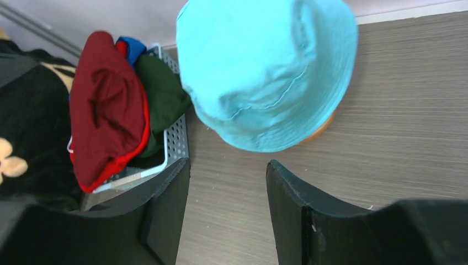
### Can you tell me the distance from the gripper's fingers to the red hat? Use millimeters. No need to be exact.
It's 385 mm.

### Can you tell me the distance from the gripper's fingers to the blue cap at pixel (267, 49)? Use millimeters. No need to be exact.
It's 118 mm.

